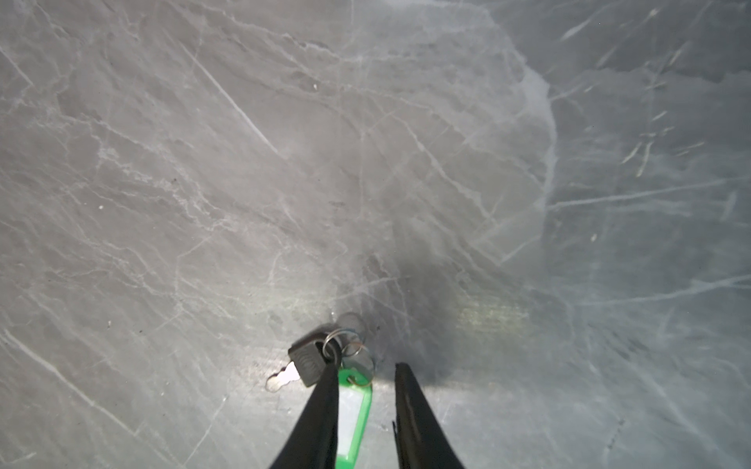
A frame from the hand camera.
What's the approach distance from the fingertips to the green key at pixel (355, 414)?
0.7 cm.

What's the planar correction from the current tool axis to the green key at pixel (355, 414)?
0.4 cm to the left / 3.4 cm down.

